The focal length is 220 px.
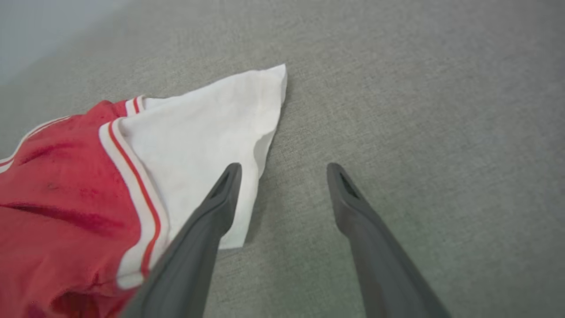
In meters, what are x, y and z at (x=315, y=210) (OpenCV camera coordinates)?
(0.020, 0.031, 0.124)

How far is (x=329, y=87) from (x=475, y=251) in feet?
0.400

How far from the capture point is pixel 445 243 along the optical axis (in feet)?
0.347

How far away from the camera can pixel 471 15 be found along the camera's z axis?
0.142 m

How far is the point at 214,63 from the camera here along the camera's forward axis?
179 millimetres

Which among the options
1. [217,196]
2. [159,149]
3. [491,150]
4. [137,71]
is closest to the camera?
[217,196]

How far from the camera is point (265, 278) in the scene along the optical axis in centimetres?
12.1

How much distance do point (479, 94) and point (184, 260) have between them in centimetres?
17.2

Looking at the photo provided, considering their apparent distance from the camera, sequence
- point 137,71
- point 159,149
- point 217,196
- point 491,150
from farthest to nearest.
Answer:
point 137,71
point 159,149
point 491,150
point 217,196

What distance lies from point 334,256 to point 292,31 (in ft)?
0.548

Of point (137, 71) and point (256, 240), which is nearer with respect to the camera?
point (256, 240)

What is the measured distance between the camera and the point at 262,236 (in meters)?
0.127

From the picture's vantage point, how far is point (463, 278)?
0.100 metres

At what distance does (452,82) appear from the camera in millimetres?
129

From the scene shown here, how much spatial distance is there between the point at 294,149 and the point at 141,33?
8.87 inches

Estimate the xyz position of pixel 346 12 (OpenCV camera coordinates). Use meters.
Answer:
(0.052, -0.115, 0.168)

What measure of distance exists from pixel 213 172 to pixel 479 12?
0.214 metres

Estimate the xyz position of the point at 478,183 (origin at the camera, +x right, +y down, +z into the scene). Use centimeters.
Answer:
(10.4, 1.4, 11.0)

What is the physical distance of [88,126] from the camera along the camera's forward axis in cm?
16.3

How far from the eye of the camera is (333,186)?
0.092 metres

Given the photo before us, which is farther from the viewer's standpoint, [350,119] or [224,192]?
[350,119]

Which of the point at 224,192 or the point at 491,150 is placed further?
the point at 491,150

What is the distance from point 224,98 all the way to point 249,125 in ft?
0.083
